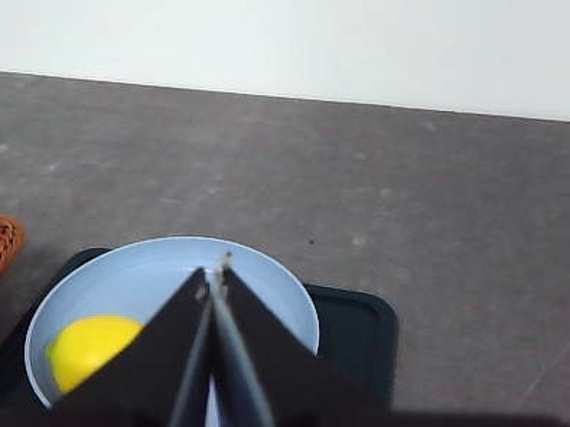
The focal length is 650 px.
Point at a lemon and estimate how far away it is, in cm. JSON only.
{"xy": [90, 341], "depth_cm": 39.5}
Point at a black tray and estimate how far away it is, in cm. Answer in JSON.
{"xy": [355, 319], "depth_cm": 48.2}
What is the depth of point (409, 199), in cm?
62.2
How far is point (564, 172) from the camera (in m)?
0.651
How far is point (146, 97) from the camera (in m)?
0.839
